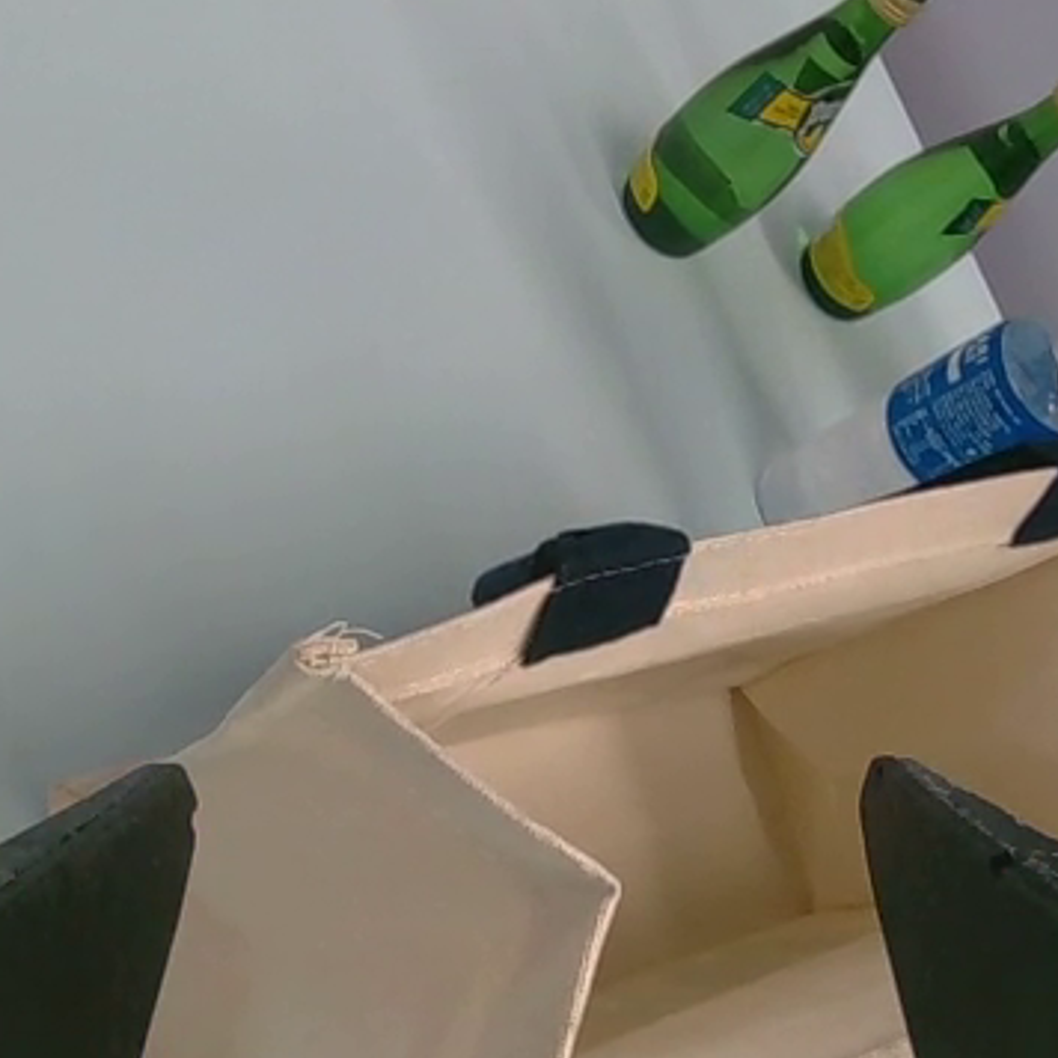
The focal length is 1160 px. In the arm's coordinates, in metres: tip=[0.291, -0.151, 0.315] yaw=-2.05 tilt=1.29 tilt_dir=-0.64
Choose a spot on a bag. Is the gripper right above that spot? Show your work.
Bag: pixel (530, 970)
Where the gripper would land: (89, 973)
Gap right in the picture ≈ 0.042 m
Gap up in the picture ≈ -0.015 m
Picture right, in the arm's axes = (cos(yaw), sin(yaw)) = (cos(-2.05), sin(-2.05)) = (-0.461, -0.887)
Picture up, in the arm's axes = (-sin(yaw), cos(yaw)) = (0.887, -0.461)
Move = gap right · picture right + gap up · picture up = 0.042 · (-0.461, -0.887) + (-0.015) · (0.887, -0.461) = (-0.033, -0.030) m
Target = tip + move = (0.291, -0.151) + (-0.033, -0.030) = (0.258, -0.181) m
Distance to move = √((-0.033)² + (-0.030)²) = 0.045 m
Lined up (within 0.02 m)? 0.045 ≥ 0.02, so no
